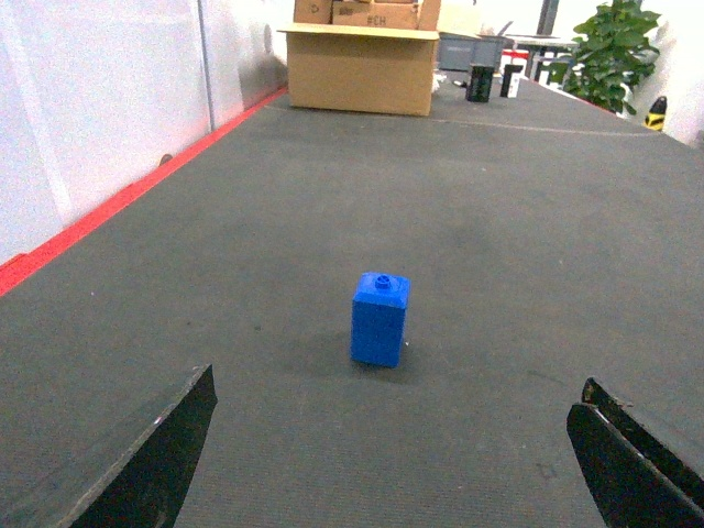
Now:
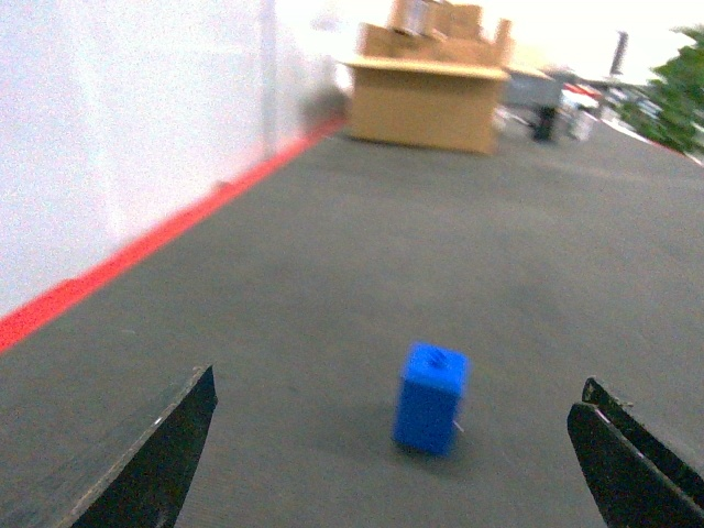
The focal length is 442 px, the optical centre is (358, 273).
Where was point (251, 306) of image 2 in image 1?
[209, 263]
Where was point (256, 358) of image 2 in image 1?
[220, 305]
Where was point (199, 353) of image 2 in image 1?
[165, 308]
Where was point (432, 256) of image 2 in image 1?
[378, 209]
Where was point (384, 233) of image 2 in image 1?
[331, 192]
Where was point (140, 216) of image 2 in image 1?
[86, 190]
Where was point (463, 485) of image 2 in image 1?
[412, 386]
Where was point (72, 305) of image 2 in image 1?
[29, 275]
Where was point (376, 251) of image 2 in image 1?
[325, 208]
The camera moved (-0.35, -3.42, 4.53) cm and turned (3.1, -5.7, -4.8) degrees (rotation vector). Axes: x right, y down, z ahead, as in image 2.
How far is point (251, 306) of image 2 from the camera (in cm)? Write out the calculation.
Same point in image 1: (209, 263)
Lens distortion: small
Without the rotation = (209, 263) rotated by (-3.1, 5.7, 4.8) degrees = (257, 277)
Disparity in y = 277 - 306 = -29 px
Pixels from centre = 277 - 273 = 4 px
Depth = (focal length * move down - pixels from centre * move ahead) / disparity = (442 * (-3.42) - 4 * 4.53) / (-29) = (-1511.64 - 18.12) / (-29) = -1529.76 / (-29) = 52.8 cm
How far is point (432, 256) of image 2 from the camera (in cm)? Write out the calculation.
Same point in image 1: (378, 209)
Lens distortion: small
Without the rotation = (378, 209) rotated by (-3.1, 5.7, 4.8) degrees = (426, 236)
Disparity in y = 236 - 256 = -20 px
Pixels from centre = 236 - 273 = -37 px
Depth = (focal length * move down - pixels from centre * move ahead) / disparity = (442 * (-3.42) - (-37) * 4.53) / (-20) = (-1511.64 - (-167.61)) / (-20) = -1344.03 / (-20) = 67.2 cm
